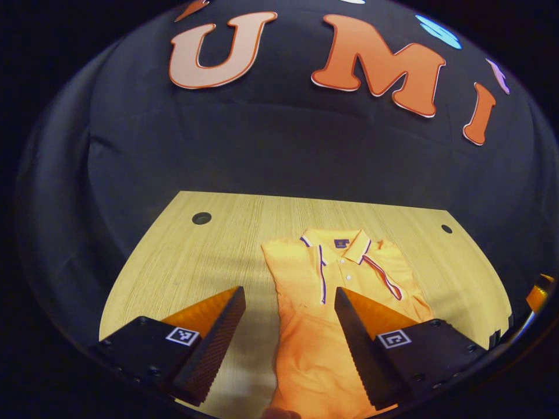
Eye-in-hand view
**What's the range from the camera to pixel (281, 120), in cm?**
around 43.1 cm

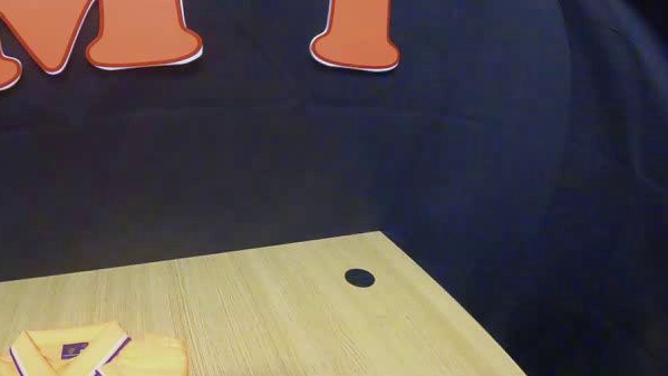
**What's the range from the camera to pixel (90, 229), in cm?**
around 46.3 cm

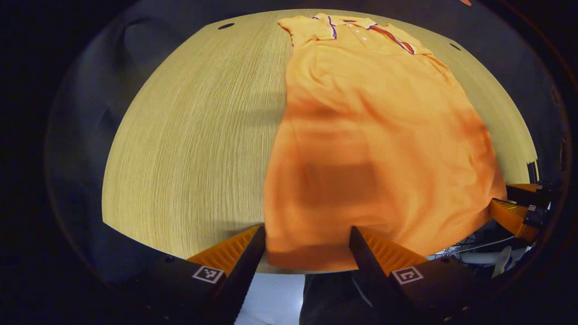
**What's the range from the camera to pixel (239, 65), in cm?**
around 23.5 cm

